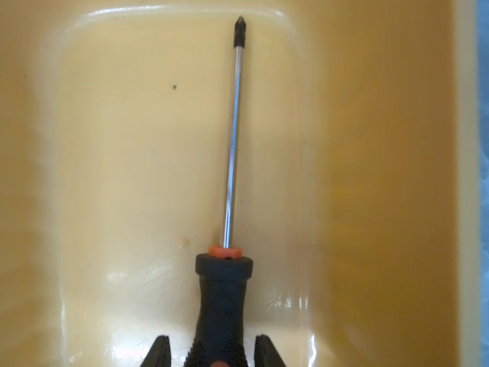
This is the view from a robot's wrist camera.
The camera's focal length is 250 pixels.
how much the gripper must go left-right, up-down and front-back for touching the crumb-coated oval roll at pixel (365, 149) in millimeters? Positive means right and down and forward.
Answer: No crumb-coated oval roll visible
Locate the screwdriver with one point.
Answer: (222, 299)
